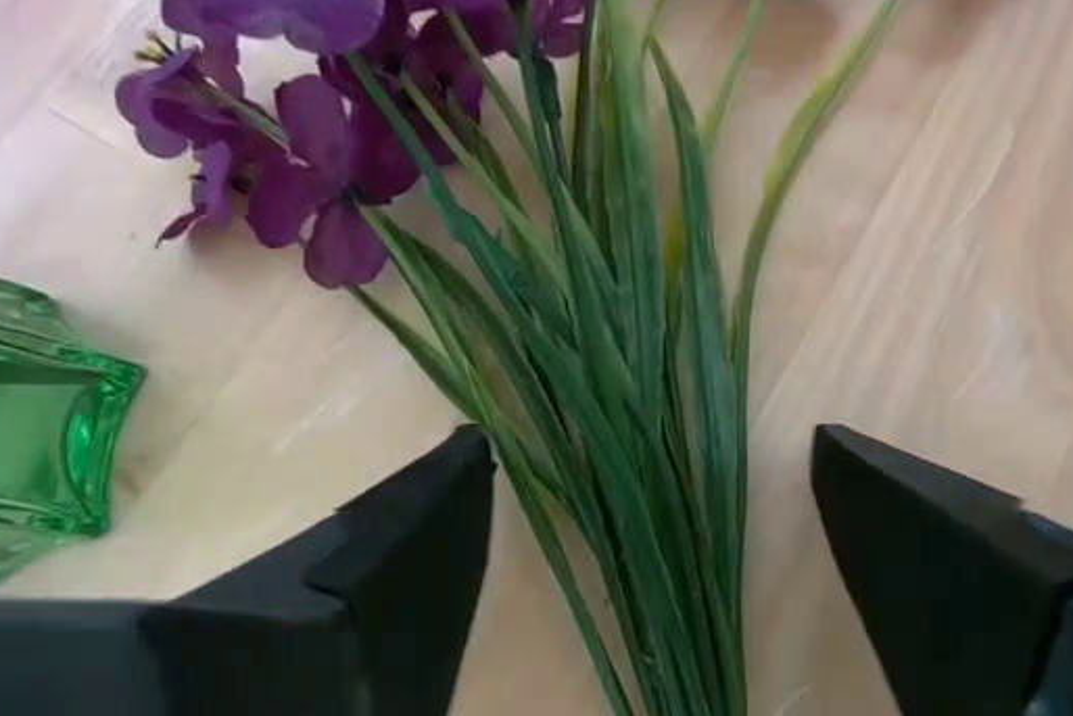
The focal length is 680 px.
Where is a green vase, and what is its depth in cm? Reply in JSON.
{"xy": [9, 456], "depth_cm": 12.3}
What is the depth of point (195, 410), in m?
0.135
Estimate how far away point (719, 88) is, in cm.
13.9
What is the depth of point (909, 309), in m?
0.121
